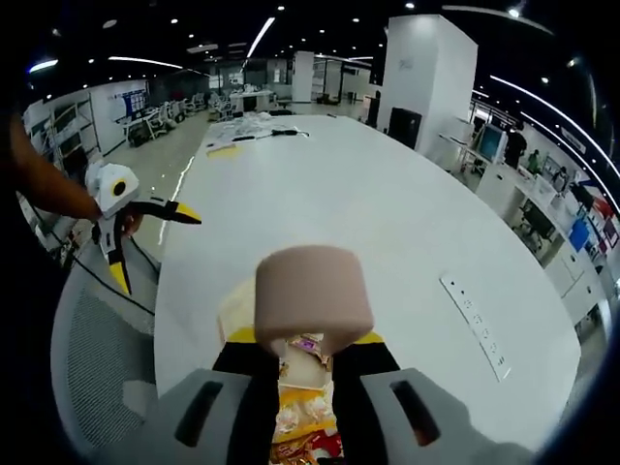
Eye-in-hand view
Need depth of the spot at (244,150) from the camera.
The camera is separated from the spot at (244,150) by 33 inches.
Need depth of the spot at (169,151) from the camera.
The camera is separated from the spot at (169,151) by 129 inches.
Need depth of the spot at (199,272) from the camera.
The camera is separated from the spot at (199,272) by 14 inches.
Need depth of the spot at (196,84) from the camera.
The camera is separated from the spot at (196,84) by 186 inches.
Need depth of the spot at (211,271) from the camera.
The camera is separated from the spot at (211,271) by 14 inches.
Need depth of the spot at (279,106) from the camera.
The camera is separated from the spot at (279,106) by 205 inches.
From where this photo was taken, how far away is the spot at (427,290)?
The spot at (427,290) is at a depth of 14 inches.
